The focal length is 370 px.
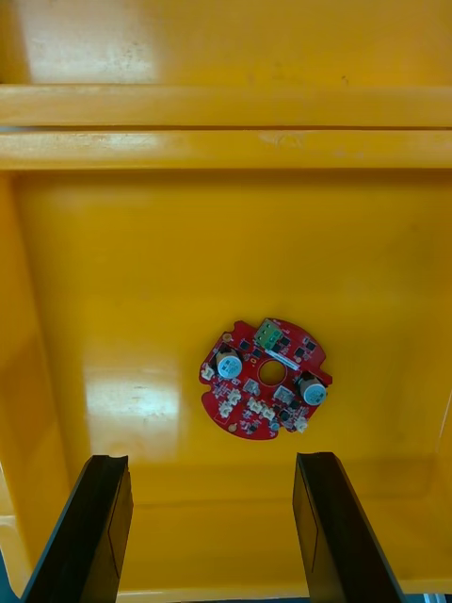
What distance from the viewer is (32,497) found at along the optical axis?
240 millimetres

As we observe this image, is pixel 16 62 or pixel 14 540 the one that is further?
pixel 14 540

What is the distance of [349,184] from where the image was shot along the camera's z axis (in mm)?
223

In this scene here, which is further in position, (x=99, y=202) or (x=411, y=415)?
(x=411, y=415)

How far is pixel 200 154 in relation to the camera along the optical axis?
0.508 feet

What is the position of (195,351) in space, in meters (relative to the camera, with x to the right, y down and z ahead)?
(-0.015, 0.042, 0.260)

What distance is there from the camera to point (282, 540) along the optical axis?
11.43 inches

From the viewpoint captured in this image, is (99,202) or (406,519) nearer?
(99,202)

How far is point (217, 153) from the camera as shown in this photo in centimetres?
15.4

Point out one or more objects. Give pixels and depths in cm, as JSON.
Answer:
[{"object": "circuit board", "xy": [265, 379], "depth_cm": 26.3}]

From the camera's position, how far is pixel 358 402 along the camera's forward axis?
280 millimetres

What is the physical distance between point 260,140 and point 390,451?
0.890 feet

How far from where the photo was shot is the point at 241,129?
0.499 ft

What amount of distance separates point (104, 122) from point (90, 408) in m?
0.206

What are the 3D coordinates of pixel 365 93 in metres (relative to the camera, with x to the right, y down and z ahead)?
(0.060, -0.080, 0.148)

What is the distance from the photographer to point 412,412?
28.5 cm

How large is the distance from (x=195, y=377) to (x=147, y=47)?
0.675 ft
